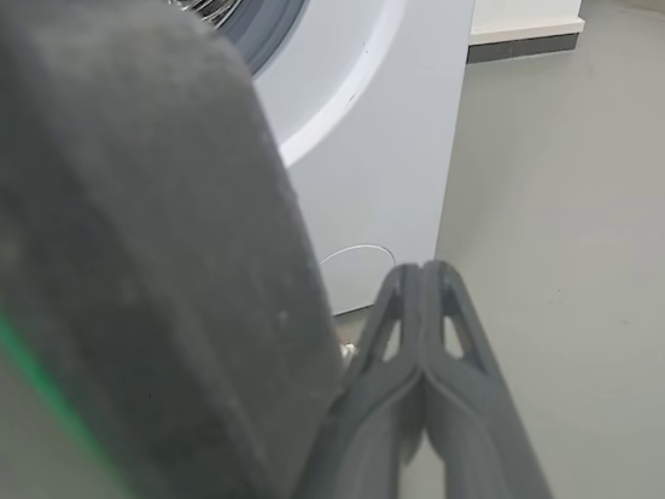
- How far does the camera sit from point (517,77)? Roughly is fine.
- Looks like 47 inches.
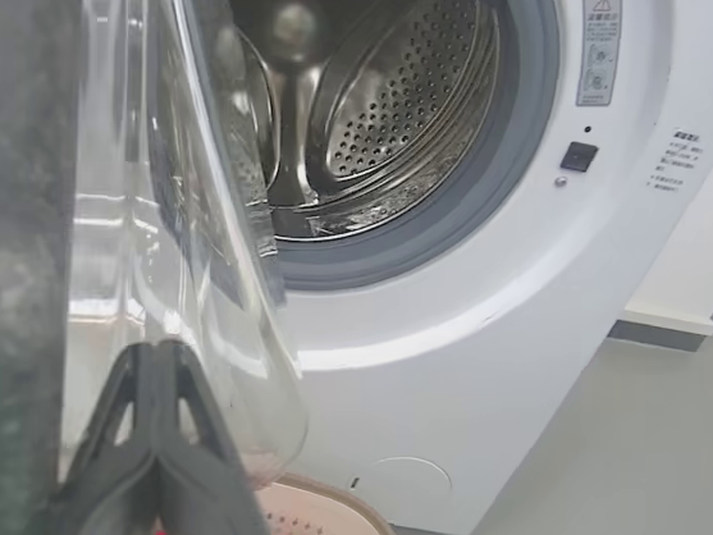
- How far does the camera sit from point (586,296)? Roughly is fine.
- Looks like 24 inches.
